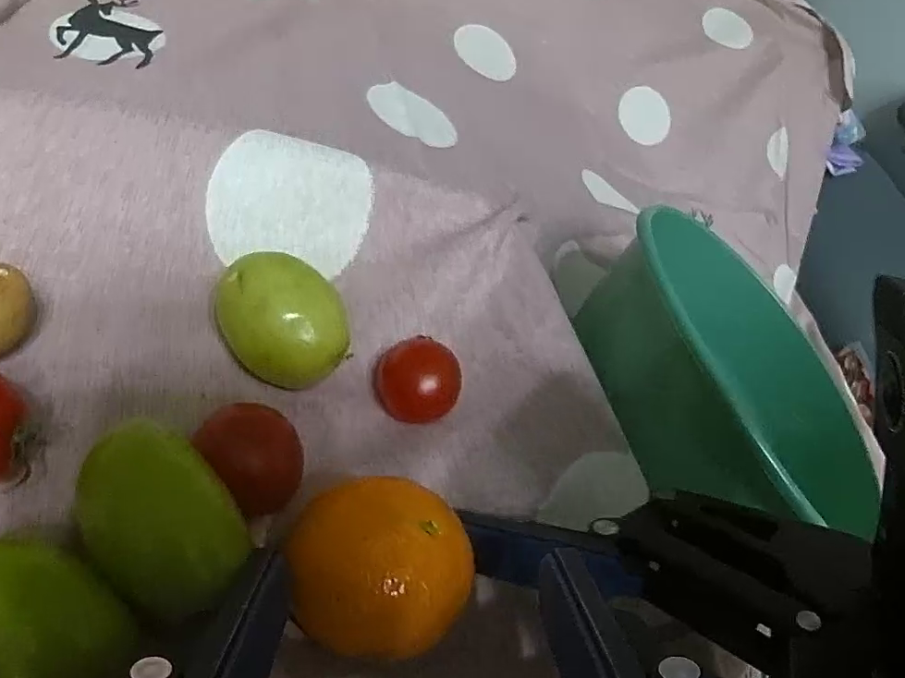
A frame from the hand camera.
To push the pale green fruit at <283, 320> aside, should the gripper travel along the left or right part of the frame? Left.
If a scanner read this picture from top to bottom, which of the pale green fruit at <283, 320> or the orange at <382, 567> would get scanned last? The orange.
